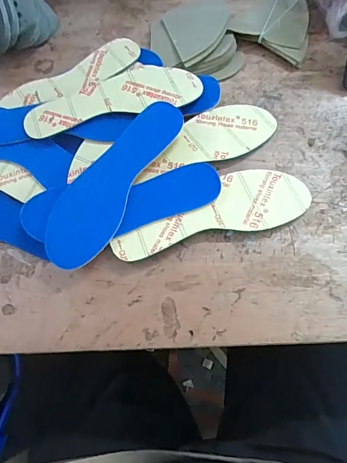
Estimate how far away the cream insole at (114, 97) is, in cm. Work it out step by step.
Endpoints: (23, 120), (200, 79)
Real size ≈ 22.3 cm
Size in pixels = √((200 - 23)² + (120 - 79)²) = 182 px
Focal length ≈ 360 px
Distance = focal length × real size / size in pixels = 360 × 22.3 / 182 = 44.1 cm
